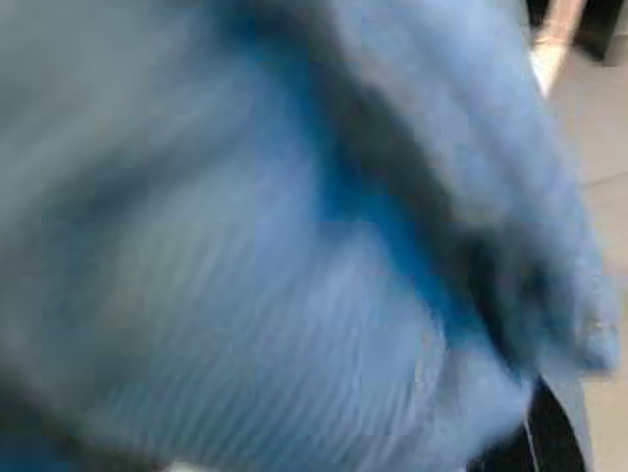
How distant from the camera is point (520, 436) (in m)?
0.069

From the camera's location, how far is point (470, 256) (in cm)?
5.7

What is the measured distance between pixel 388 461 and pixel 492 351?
13 mm

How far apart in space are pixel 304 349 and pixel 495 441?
22 mm

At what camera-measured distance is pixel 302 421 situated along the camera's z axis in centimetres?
5.4

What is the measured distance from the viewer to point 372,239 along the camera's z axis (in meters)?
0.056

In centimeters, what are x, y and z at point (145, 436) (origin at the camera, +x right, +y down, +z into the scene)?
(-1.4, 1.6, 5.7)

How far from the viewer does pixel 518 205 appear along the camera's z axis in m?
0.055

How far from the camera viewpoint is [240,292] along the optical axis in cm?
5.2

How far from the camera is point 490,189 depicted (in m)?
0.055

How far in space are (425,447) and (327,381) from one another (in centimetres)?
1.1

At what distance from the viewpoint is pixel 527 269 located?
56 millimetres

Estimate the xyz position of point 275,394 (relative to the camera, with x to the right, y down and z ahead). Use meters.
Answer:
(-0.003, 0.012, 0.054)

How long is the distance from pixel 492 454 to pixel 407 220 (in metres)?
0.028

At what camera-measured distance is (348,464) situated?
0.055 metres

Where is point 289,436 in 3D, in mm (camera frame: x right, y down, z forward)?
(-2, 16, 54)
